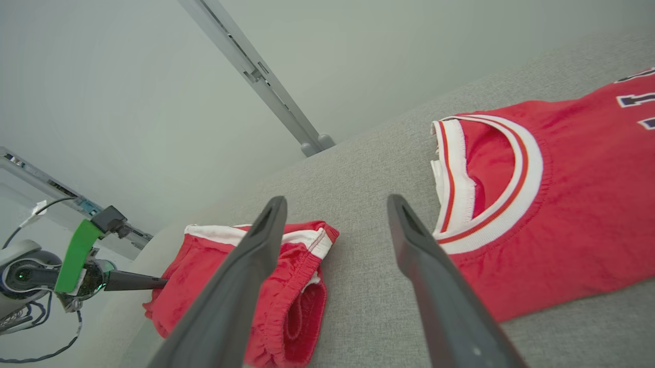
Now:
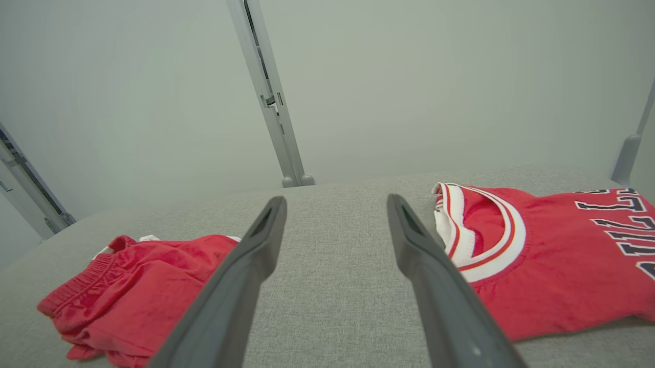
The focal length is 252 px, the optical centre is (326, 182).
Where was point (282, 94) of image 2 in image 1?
[264, 63]
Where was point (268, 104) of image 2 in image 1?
[256, 78]
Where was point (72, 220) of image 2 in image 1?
[150, 236]
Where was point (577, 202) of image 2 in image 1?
[620, 97]
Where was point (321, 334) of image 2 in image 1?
[330, 326]
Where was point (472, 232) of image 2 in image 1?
[472, 183]
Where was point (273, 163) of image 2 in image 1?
[285, 134]
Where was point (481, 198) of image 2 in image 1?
[485, 129]
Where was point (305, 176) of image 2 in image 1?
[320, 136]
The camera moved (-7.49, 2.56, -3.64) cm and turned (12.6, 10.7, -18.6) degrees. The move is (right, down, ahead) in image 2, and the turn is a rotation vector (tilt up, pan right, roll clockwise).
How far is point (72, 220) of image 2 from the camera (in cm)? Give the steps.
In image 1: (150, 236)
Lens distortion: too large to triangulate
Depth by eye ~ 103.2 cm
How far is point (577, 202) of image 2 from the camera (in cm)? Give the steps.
In image 1: (620, 97)
Lens distortion: too large to triangulate
Depth by eye ~ 24.9 cm
